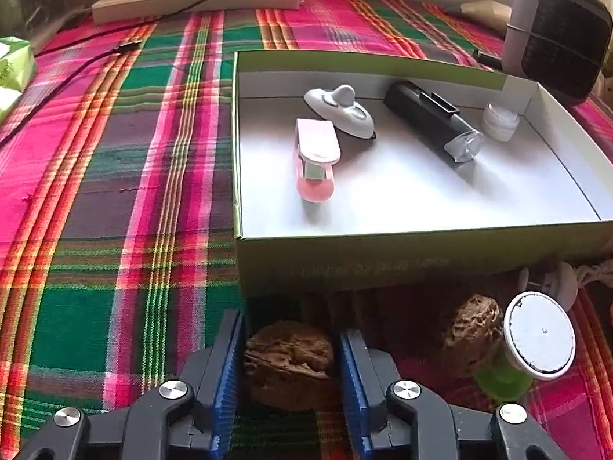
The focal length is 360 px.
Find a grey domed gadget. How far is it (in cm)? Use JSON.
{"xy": [339, 110], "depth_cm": 18.1}
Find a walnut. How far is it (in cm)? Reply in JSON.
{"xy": [289, 363], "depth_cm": 10.0}
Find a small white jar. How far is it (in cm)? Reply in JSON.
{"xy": [501, 121], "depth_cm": 20.8}
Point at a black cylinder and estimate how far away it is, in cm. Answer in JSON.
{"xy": [433, 121], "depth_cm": 19.2}
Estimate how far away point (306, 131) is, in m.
0.16
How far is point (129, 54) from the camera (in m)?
0.27
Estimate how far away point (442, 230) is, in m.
0.11
